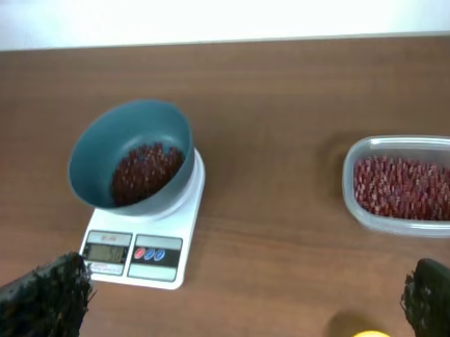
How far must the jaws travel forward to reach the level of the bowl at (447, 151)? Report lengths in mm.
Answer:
Roughly 298mm.
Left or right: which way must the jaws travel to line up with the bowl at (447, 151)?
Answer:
That's right.
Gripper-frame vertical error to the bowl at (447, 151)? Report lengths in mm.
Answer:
The gripper should go 99mm down.
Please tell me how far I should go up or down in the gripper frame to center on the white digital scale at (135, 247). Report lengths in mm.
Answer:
The gripper should go 233mm down.
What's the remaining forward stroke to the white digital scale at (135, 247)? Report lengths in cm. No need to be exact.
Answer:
28cm ahead.
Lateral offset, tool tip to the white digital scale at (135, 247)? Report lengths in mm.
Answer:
Best guess: 156mm to the left.
